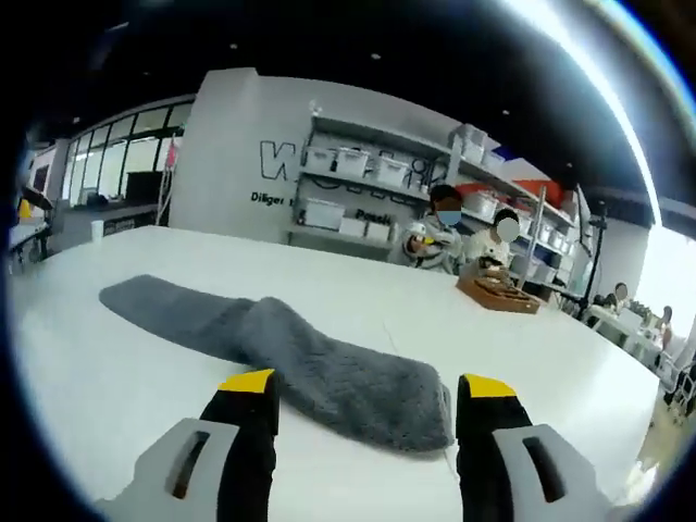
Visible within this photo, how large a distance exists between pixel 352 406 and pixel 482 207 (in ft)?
8.739

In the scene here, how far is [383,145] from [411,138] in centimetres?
60.7

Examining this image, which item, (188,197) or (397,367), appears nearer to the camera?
(397,367)

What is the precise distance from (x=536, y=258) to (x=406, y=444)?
4224 mm

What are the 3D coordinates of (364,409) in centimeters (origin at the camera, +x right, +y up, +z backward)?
(0.4, -16.2, -23.5)

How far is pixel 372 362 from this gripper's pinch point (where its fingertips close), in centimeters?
22.1

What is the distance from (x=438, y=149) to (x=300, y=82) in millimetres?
1903

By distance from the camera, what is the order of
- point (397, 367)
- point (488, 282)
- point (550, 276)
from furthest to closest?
point (550, 276)
point (488, 282)
point (397, 367)

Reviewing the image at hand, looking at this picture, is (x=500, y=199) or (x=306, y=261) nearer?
(x=306, y=261)

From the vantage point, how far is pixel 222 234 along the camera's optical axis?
2436 mm

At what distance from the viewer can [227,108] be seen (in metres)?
1.903

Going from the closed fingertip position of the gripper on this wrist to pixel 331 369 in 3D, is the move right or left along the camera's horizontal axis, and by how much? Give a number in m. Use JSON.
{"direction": "left", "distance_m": 0.053}

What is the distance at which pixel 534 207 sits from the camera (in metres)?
2.818

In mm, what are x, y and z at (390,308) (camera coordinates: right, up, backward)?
(76, -95, -585)

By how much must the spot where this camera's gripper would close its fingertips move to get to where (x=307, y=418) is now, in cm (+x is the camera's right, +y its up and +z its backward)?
(-7.2, -10.9, -8.8)

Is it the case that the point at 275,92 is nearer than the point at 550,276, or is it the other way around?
the point at 275,92

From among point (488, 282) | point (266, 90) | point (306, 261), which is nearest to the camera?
point (306, 261)

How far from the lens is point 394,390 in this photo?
10.63 inches

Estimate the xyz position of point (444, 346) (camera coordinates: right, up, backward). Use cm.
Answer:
(17.1, -15.5, -43.9)

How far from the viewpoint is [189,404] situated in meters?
0.170

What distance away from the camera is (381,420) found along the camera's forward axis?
22.2 cm

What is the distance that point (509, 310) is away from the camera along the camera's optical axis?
2.470 feet

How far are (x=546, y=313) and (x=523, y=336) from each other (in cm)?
50.8

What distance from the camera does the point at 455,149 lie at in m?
1.981

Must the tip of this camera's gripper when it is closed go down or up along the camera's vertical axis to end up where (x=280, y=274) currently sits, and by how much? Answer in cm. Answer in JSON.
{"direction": "up", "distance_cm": 4.6}

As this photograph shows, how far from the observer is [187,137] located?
6.064 ft

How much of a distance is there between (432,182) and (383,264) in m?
2.119
